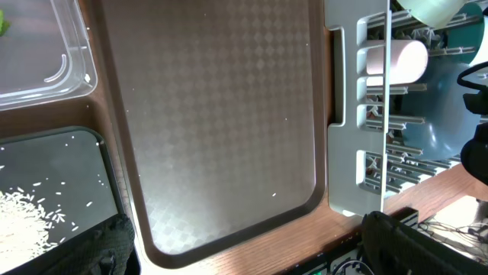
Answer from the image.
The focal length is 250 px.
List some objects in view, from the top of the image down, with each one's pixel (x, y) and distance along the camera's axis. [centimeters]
clear plastic container: [46, 56], 23.2 cm
brown baking tray: [217, 111], 32.6 cm
blue bowl: [448, 125], 41.8 cm
gray dish rack: [367, 164], 39.1 cm
black tray: [70, 168], 25.8 cm
white rice: [24, 232], 24.9 cm

